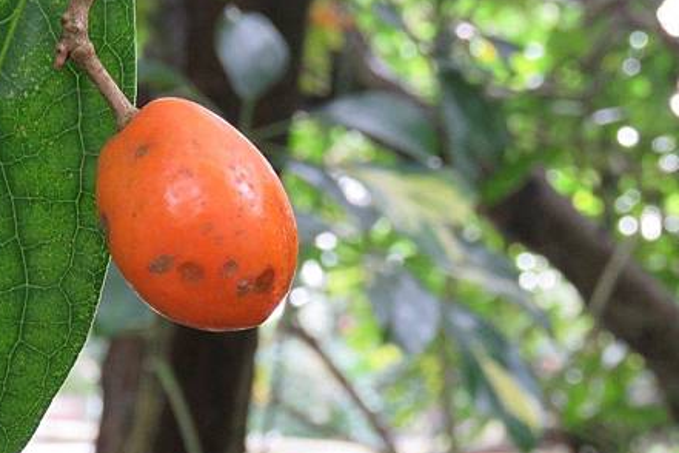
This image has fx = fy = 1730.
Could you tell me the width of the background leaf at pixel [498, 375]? 4.1 cm.
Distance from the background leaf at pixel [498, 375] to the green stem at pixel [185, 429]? 28.3 cm.
